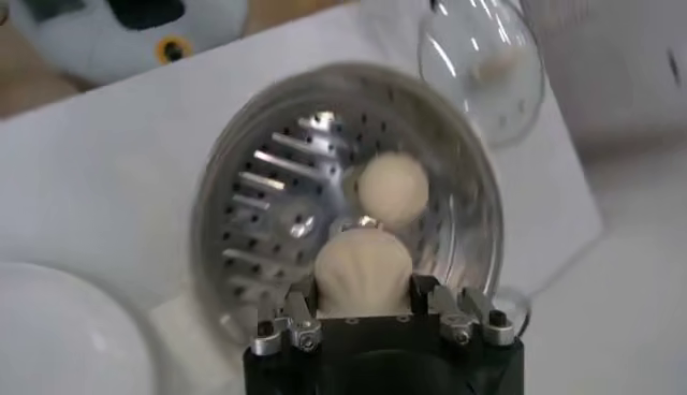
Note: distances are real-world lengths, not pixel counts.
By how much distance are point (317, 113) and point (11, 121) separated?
33.8 cm

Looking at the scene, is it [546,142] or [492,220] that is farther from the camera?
[546,142]

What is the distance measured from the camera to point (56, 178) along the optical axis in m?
0.398

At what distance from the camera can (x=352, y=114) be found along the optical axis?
1.209 feet

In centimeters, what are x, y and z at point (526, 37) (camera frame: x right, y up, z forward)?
(33.8, 31.4, 65.8)

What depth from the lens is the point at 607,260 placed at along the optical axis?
0.628 meters

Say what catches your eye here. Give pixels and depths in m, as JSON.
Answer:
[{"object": "perforated tray", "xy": [280, 183], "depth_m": 0.353}]

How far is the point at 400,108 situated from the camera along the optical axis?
0.370 meters

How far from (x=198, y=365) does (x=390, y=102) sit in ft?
1.329

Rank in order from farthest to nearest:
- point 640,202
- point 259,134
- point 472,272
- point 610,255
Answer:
point 640,202 > point 610,255 > point 472,272 > point 259,134

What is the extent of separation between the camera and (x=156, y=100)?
44.0cm

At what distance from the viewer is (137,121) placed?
0.432 meters

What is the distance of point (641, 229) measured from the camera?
2.200 feet

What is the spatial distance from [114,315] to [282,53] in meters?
0.399

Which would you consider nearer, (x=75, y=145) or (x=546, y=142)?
(x=75, y=145)

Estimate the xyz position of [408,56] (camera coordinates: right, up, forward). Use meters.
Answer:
(0.102, 0.244, 0.582)

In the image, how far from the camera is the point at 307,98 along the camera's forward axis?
1.110ft

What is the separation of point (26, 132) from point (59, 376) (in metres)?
0.274
